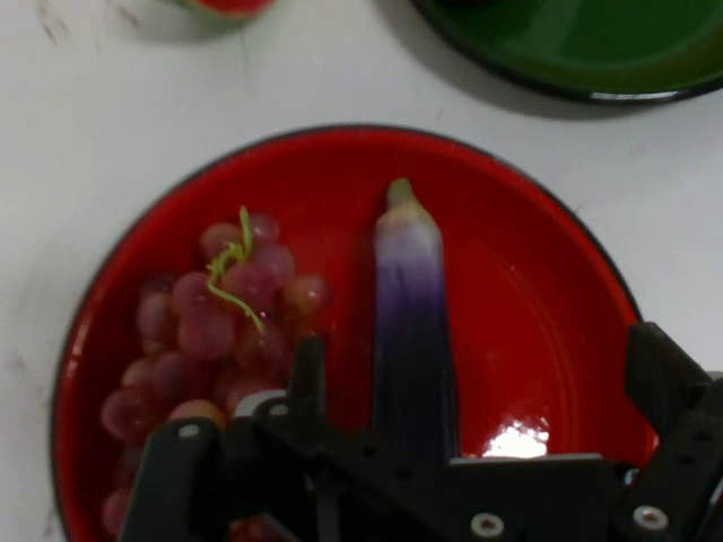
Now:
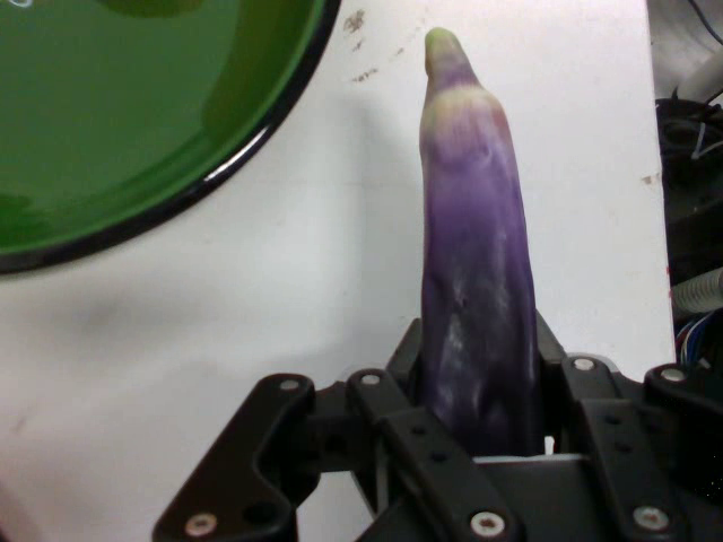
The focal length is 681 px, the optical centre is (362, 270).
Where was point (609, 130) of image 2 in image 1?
out of view
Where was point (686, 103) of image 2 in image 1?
out of view
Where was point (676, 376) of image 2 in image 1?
out of view
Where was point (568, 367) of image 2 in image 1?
on the gripper
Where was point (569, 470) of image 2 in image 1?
on the gripper
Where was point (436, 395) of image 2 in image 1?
out of view
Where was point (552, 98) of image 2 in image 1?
out of view
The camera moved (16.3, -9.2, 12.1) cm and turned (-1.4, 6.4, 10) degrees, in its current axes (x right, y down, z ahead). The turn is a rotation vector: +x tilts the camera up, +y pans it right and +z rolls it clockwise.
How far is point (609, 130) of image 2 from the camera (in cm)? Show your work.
Same point in image 1: out of view, so can't triangulate
Depth by eye ~ 22.5 cm
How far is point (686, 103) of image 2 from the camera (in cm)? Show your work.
Same point in image 1: out of view, so can't triangulate
Depth by eye ~ 73.9 cm
